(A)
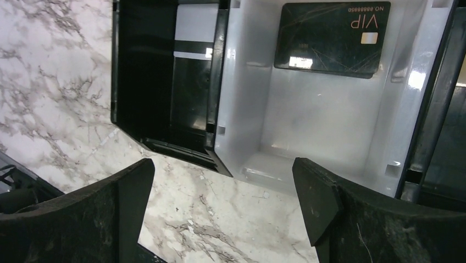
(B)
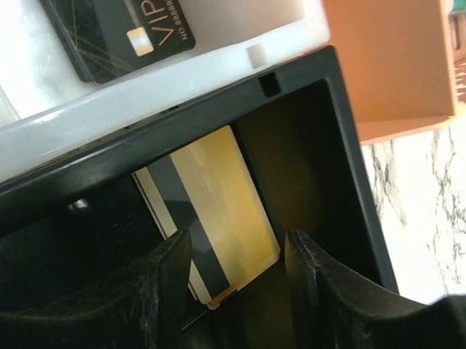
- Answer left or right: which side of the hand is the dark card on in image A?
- right
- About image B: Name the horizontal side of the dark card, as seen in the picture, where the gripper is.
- right
